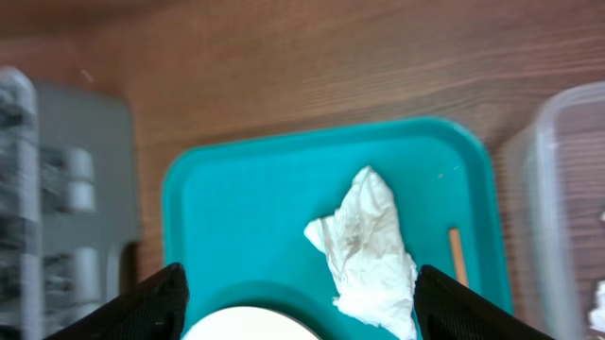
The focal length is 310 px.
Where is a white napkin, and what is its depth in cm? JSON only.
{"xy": [355, 235], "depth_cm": 25.3}
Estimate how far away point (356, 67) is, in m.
0.282
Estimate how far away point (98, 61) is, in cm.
38.1
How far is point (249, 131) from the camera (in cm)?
31.1
